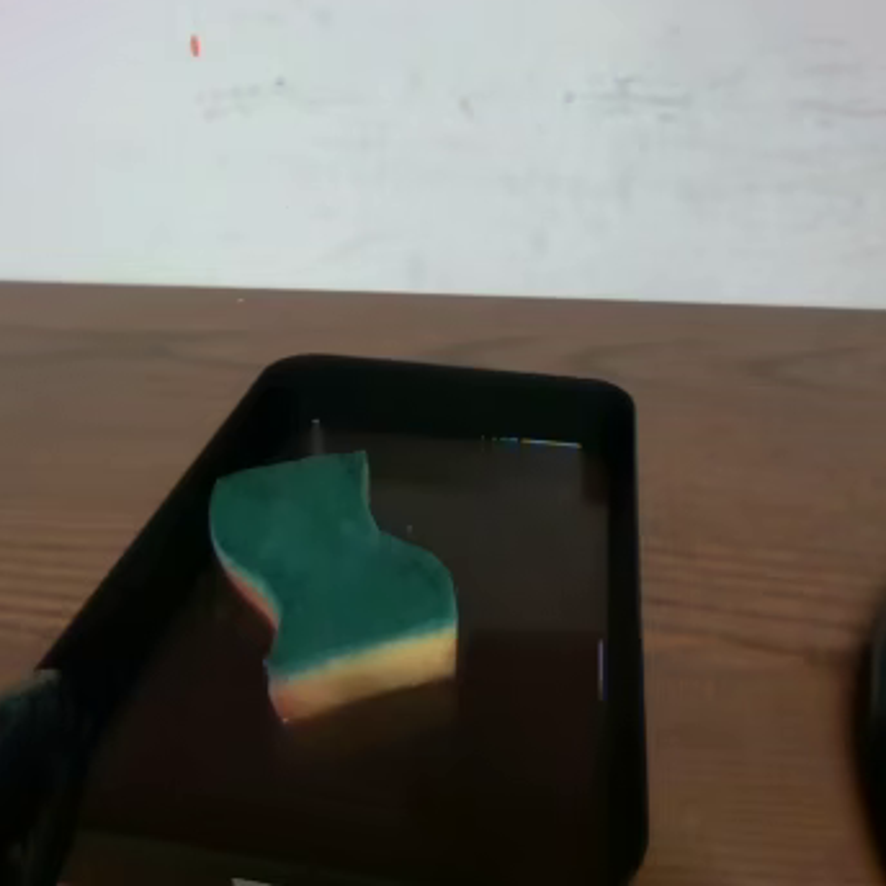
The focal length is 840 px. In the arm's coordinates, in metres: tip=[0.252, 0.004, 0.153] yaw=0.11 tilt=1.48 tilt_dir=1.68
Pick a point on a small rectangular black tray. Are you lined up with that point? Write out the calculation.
Small rectangular black tray: pixel (477, 786)
Going straight down, the gripper lands: below the picture
Error right in the picture ≈ 0.006 m
Error up in the picture ≈ 0.105 m
Picture right, in the arm's axes = (cos(yaw), sin(yaw)) = (cos(0.11), sin(0.11)) = (0.994, 0.110)
Picture up, in the arm's axes = (-sin(yaw), cos(yaw)) = (-0.110, 0.994)
Move = error right × picture right + error up × picture up = 0.006 × (0.994, 0.110) + 0.105 × (-0.110, 0.994) = (-0.006, 0.105) m
Target = tip + move = (0.252, 0.004) + (-0.006, 0.105) = (0.246, 0.109) m
Distance to move = √((-0.006)² + 0.105²) = 0.105 m
Lined up (within 0.02 m)? 0.105 ≥ 0.02, so no
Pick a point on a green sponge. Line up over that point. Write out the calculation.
Green sponge: pixel (351, 591)
Going straight down, the gripper lands: below the picture
Error right in the picture ≈ -0.041 m
Error up in the picture ≈ 0.166 m
Picture right, in the arm's axes = (cos(yaw), sin(yaw)) = (cos(0.11), sin(0.11)) = (0.994, 0.110)
Picture up, in the arm's axes = (-sin(yaw), cos(yaw)) = (-0.110, 0.994)
Move = error right × picture right + error up × picture up = -0.041 × (0.994, 0.110) + 0.166 × (-0.110, 0.994) = (-0.059, 0.160) m
Target = tip + move = (0.252, 0.004) + (-0.059, 0.160) = (0.193, 0.164) m
Distance to move = √((-0.059)² + 0.160²) = 0.171 m
Lined up before the move (within 0.02 m)? 0.171 ≥ 0.02, so no
